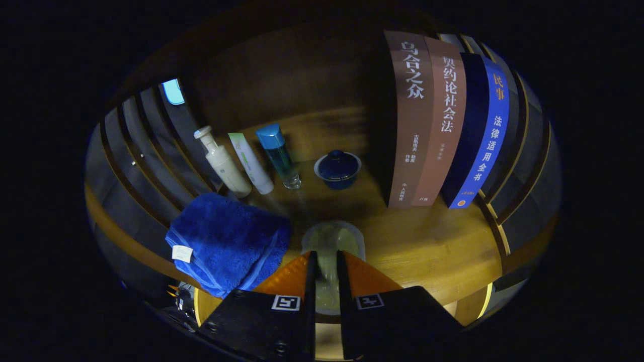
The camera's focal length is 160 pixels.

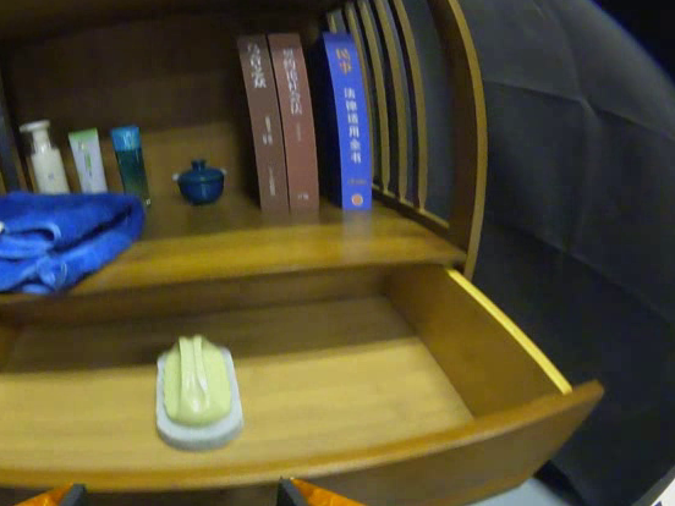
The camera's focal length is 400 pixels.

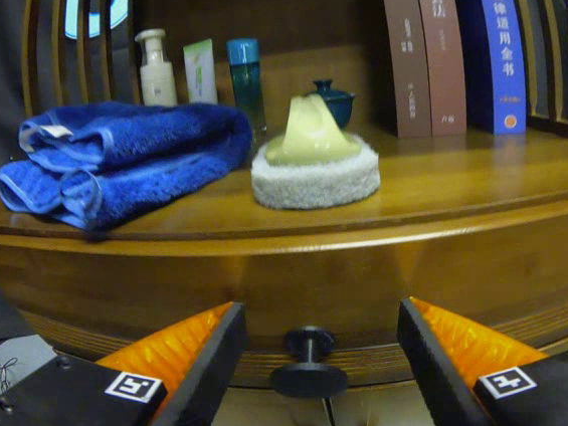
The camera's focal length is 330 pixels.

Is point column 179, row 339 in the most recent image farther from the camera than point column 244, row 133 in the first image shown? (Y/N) N
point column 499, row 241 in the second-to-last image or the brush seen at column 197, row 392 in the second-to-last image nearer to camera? the brush seen at column 197, row 392 in the second-to-last image
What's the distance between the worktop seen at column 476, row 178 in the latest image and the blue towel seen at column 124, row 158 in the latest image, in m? 0.218 m
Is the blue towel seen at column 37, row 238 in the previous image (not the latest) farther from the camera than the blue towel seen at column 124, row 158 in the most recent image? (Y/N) Y
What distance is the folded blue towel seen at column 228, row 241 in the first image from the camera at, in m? 0.170 m
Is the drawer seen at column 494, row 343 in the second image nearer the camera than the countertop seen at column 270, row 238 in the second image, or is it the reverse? the drawer
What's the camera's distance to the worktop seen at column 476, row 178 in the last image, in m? 0.174 m
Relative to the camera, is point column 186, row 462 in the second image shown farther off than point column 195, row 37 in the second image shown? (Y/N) N
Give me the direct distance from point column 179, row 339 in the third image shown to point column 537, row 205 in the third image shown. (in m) 0.178 m
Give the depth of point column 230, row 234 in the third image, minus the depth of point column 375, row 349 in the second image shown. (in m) -0.266 m
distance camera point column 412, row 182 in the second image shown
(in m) 0.471 m
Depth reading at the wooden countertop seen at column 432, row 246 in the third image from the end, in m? 0.173 m
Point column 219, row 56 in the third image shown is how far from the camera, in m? 0.438 m
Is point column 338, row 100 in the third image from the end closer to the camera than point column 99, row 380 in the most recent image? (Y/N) N
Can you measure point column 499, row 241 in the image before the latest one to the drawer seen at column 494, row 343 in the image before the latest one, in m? 0.673 m
